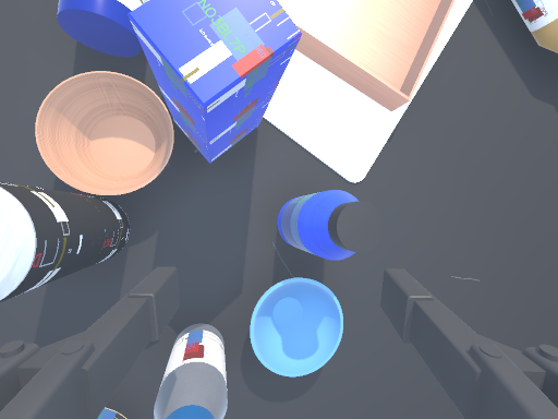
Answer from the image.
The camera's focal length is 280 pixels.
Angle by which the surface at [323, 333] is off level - 57°
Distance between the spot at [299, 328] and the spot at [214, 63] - 23.1 centimeters
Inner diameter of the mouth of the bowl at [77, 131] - 8.8 centimeters
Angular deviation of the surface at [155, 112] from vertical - 28°
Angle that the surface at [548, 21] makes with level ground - 90°
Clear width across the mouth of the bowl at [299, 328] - 7.5 centimeters
